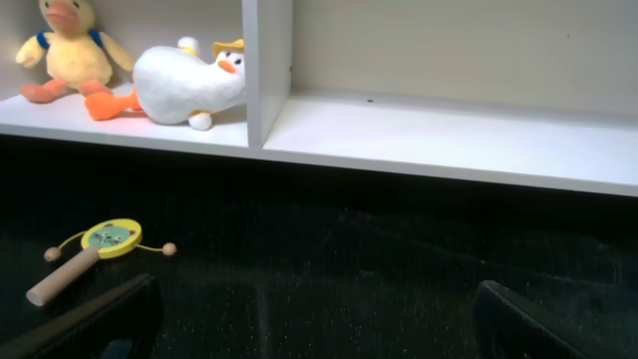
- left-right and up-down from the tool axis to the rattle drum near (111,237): 0.198 m left / 0.117 m down
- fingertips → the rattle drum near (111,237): 0.286 m
